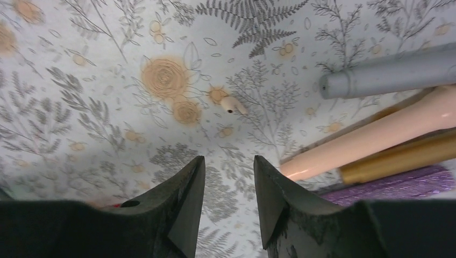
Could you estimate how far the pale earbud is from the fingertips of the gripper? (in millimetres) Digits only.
111

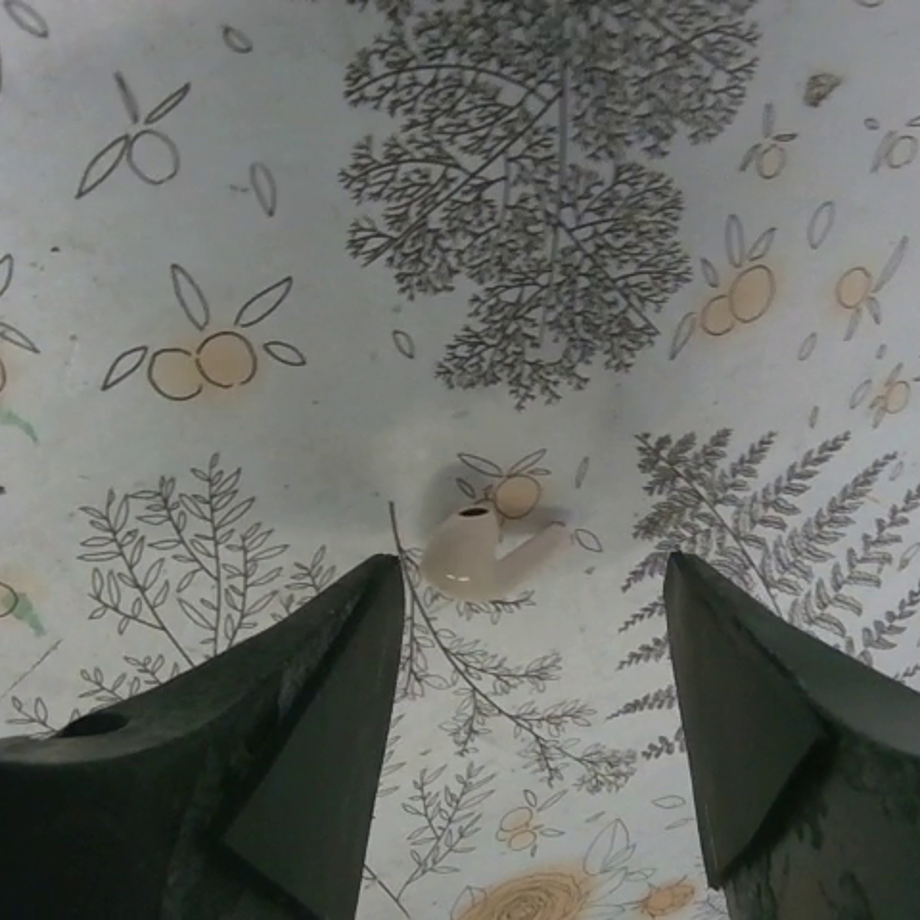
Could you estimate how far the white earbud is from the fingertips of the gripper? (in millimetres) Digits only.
23

